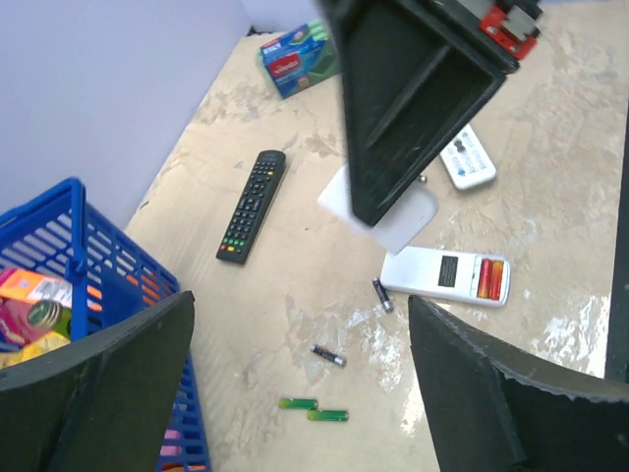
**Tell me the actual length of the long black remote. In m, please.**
0.18

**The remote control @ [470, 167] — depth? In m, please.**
0.46

